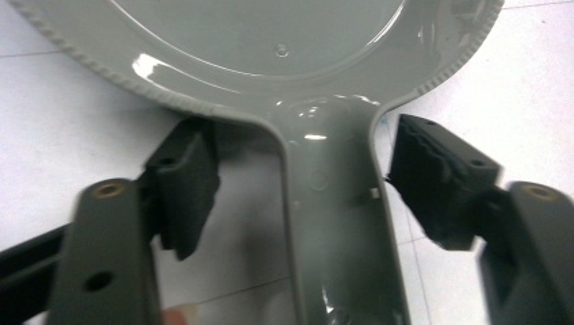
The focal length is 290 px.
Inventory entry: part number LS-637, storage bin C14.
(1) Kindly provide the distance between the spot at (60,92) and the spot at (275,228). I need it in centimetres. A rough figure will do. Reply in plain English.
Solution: The spot at (275,228) lies at a distance from the spot at (60,92) of about 8 cm.
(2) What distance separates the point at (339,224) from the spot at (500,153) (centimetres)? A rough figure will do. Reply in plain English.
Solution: The distance of the point at (339,224) from the spot at (500,153) is about 9 cm.
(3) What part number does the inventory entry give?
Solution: LS-637
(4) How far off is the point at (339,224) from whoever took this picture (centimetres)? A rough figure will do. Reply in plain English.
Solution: Relative to the camera, the point at (339,224) sits at a depth of 9 cm.
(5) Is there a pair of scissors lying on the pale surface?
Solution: No, there are no scissors in view.
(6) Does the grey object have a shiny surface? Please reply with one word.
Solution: Yes
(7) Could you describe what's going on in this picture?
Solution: A glossy grey object with a broad, shallow dish and a handle lies on a pale surface marked with thin lines. Dark gripper fingers sit on either side of the handle, looking blurry because they are close to the camera.
